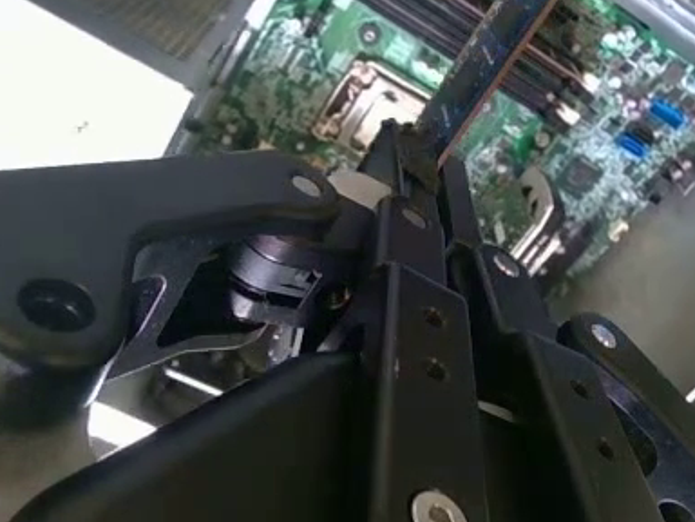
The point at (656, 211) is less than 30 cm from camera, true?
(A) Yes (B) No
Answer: (B) No
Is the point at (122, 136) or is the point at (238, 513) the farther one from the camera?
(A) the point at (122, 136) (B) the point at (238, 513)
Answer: (A) the point at (122, 136)
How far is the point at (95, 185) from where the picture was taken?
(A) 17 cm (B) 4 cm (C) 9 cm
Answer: (C) 9 cm
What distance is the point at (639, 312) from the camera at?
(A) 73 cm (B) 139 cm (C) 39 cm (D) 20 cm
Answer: (C) 39 cm
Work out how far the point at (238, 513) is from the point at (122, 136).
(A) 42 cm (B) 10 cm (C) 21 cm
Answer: (C) 21 cm
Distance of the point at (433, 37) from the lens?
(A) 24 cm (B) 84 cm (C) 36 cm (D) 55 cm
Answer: (C) 36 cm
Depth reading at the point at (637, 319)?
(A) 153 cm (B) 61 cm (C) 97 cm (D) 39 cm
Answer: (D) 39 cm
